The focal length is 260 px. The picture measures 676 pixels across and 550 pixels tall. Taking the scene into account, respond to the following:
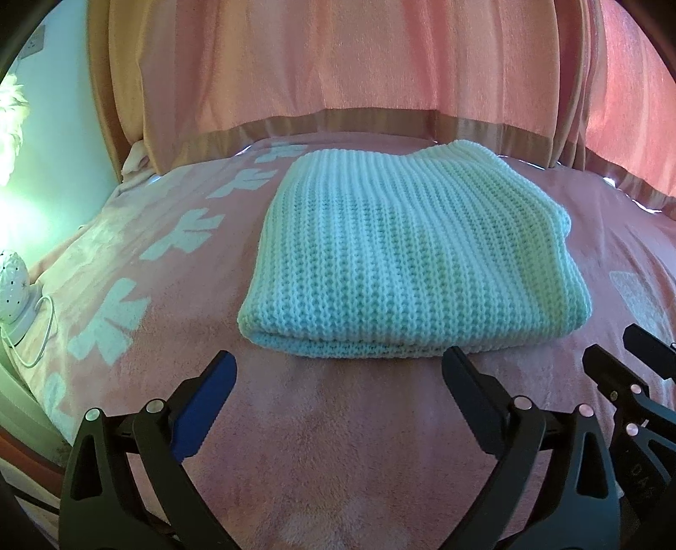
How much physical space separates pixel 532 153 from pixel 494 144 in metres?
0.097

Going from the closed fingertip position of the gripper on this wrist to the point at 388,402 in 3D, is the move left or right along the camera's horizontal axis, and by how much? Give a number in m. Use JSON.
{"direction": "right", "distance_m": 0.028}

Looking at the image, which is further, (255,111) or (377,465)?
(255,111)

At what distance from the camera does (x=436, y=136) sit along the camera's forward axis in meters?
0.442

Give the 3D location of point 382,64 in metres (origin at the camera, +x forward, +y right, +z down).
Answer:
(0.352, 0.083, -0.387)

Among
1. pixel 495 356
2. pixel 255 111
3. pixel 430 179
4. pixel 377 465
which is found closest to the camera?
pixel 377 465

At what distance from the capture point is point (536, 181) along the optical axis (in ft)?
1.090

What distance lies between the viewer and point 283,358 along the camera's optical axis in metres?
0.153

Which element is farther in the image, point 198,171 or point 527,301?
point 198,171

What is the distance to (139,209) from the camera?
36.2cm

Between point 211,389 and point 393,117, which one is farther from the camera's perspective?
point 393,117

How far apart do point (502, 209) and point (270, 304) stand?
0.487 ft

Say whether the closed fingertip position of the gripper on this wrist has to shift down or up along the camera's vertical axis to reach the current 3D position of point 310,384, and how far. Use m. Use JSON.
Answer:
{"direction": "down", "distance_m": 0.027}

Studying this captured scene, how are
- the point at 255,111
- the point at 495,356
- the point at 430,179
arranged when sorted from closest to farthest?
the point at 495,356 < the point at 430,179 < the point at 255,111

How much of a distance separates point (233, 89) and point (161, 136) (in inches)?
7.05

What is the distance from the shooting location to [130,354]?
154mm

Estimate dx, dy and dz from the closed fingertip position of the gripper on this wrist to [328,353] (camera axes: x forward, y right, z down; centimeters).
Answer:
(0.9, -0.4, 0.8)

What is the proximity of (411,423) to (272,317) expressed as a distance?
3.55 inches

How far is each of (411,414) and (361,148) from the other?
45.0cm

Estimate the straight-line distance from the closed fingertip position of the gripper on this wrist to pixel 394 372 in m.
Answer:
0.041

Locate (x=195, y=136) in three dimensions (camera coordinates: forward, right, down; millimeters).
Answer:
(431, -297, -294)

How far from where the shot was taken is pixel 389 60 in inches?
13.59

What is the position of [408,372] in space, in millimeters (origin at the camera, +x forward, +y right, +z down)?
(138, 41, 56)

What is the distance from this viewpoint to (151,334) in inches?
6.66

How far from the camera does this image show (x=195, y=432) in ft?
0.210

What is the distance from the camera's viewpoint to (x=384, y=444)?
11.0cm

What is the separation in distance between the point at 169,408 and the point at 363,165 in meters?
0.203
